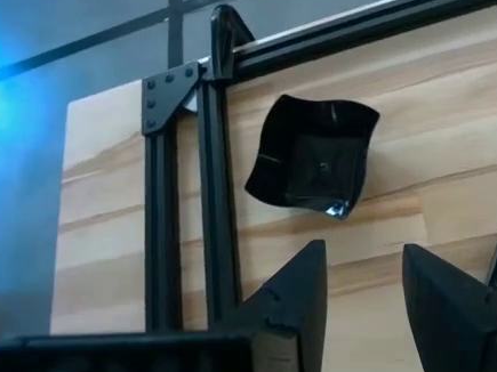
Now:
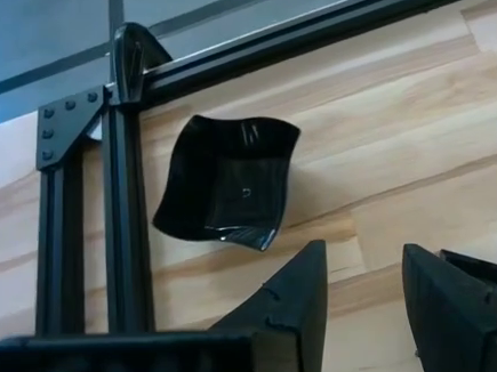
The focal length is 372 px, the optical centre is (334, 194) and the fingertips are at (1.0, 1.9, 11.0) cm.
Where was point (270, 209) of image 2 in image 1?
[346, 183]
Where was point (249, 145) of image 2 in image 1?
[330, 125]
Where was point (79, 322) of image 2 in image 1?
[177, 267]
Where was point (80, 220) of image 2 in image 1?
[175, 181]
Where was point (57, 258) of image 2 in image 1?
[161, 214]
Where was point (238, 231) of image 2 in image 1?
[316, 200]
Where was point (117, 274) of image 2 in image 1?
[211, 231]
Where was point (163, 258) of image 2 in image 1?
[248, 219]
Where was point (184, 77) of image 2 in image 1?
[269, 57]
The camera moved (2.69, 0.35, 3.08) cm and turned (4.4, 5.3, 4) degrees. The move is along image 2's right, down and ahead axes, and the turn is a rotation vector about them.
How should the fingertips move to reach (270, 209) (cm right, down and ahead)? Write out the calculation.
Same point in image 1: (346, 183)
Lens distortion: small
Corrected for the turn = (346, 183) rotated by (-4.4, -5.3, -4) degrees = (312, 212)
Disparity in x = 312 - 270 = 42 px
Pixels from centre = 312 - 334 = -22 px
Depth = (focal length * move right - pixels from centre * move ahead) / disparity = (372 * 2.69 - (-22) * 3.08) / 42 = (1000.68 - (-67.76)) / 42 = 1068.44 / 42 = 25.4 cm
Right of the camera = (x - centre x) * depth / focal length = (270 - 334) * 25.4 / 372 = -4.4 cm
Down from the camera = (y - centre y) * depth / focal length = (209 - 194) * 25.4 / 372 = 1.0 cm
Offset = (right, down, depth) - fingertips = (-4.4, 1.0, 25.4) - (1.0, 1.9, 11.0) = (-5.4, -0.9, 14.4) cm
Between the fingers? no
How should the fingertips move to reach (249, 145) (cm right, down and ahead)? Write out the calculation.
Same point in image 1: (330, 125)
Lens distortion: small
Corrected for the turn = (330, 125) rotated by (-4.4, -5.3, -4) degrees = (292, 156)
Disparity in x = 292 - 249 = 43 px
Pixels from centre = 292 - 334 = -42 px
Depth = (focal length * move right - pixels from centre * move ahead) / disparity = (372 * 2.69 - (-42) * 3.08) / 43 = (1000.68 - (-129.36)) / 43 = 1130.04 / 43 = 26.3 cm
Right of the camera = (x - centre x) * depth / focal length = (249 - 334) * 26.3 / 372 = -6.0 cm
Down from the camera = (y - centre y) * depth / focal length = (145 - 194) * 26.3 / 372 = -3.5 cm
Offset = (right, down, depth) - fingertips = (-6.0, -3.5, 26.3) - (1.0, 1.9, 11.0) = (-7.0, -5.4, 15.3) cm
Between the fingers? no
